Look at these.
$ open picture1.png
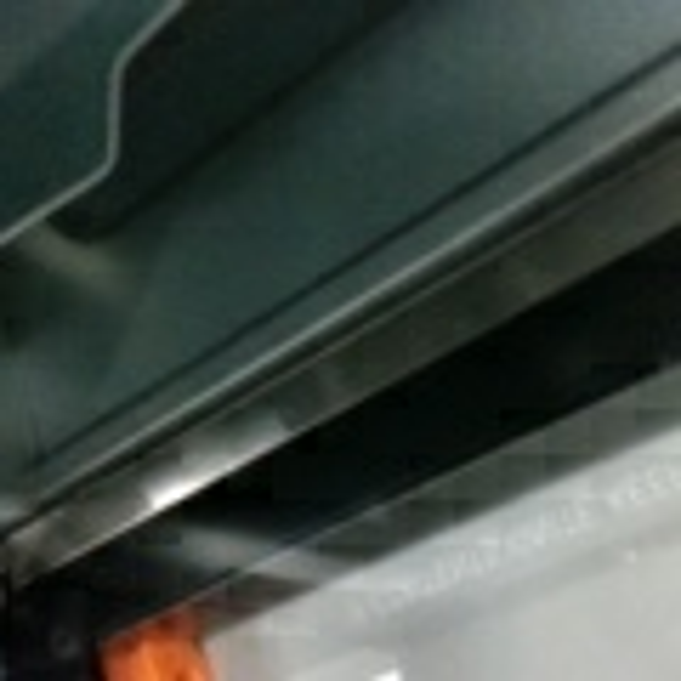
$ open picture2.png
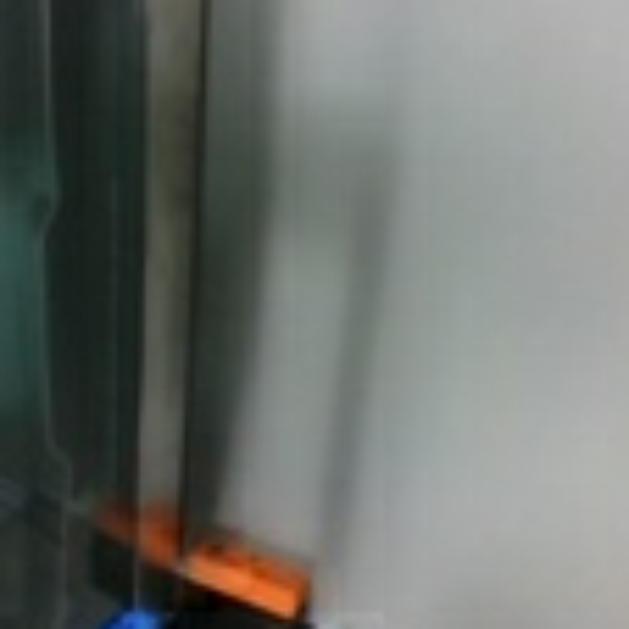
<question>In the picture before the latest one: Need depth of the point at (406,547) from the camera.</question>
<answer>Approximately 16.0 centimeters.</answer>
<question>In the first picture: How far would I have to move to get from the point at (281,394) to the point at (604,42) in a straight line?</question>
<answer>The distance is about 7.6 centimeters.</answer>
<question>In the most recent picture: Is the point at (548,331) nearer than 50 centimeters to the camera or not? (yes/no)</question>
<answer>yes</answer>
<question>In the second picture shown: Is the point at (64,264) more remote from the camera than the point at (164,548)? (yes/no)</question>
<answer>no</answer>
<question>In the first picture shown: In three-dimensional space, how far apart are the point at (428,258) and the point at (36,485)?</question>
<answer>Approximately 9.5 centimeters.</answer>
